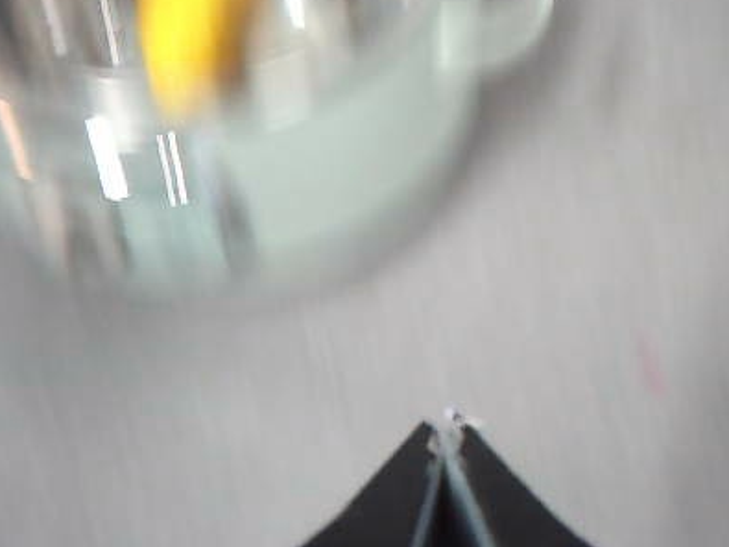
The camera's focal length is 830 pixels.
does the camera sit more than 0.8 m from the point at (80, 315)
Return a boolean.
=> false
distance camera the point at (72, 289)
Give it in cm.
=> The point at (72, 289) sits about 41.9 cm away.
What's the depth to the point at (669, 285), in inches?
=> About 15.7 in from the camera.
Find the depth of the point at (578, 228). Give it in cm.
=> Approximately 41.7 cm.
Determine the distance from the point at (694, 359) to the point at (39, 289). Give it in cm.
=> Around 31.5 cm, point to point.
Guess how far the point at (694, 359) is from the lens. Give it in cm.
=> That's 38.1 cm.
